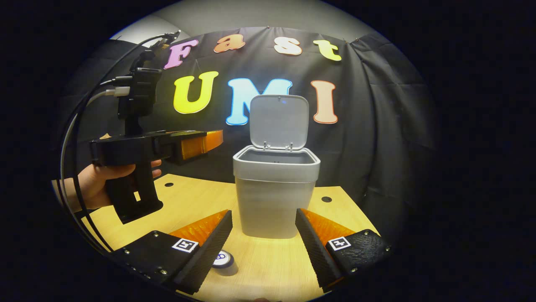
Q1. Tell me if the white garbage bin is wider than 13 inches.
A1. No

